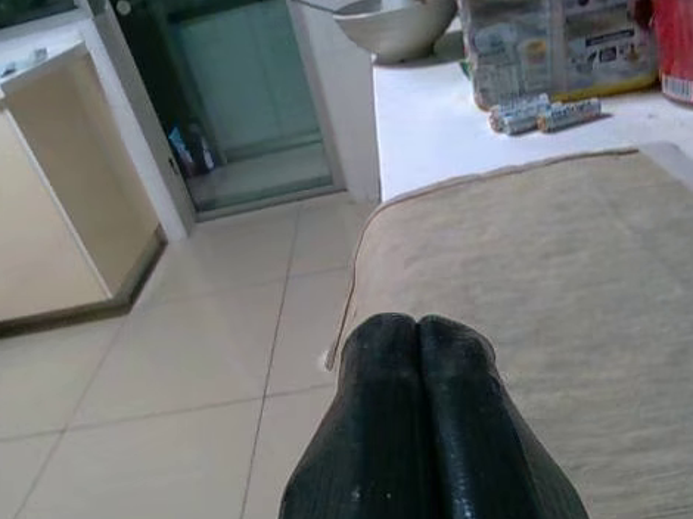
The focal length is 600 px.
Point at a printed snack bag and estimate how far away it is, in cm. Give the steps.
Location: (552, 14)
Edge pixels: (463, 28), (642, 28)
Size in the image = 642 − 463 = 179 px
Real size ≈ 13.3 cm
Distance from the camera = focal length × real size ÷ size in the image = 600 × 13.3 ÷ 179 = 44.6 cm
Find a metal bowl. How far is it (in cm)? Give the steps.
Location: (401, 34)
Edge pixels: (343, 30), (448, 26)
Size in the image = √((448 − 343)² + (30 − 26)²) = 105 px
Real size ≈ 12.3 cm
Distance from the camera = focal length × real size ÷ size in the image = 600 × 12.3 ÷ 105 = 70.3 cm
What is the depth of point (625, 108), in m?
0.45
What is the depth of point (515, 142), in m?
0.44
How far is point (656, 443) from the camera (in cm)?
19.6
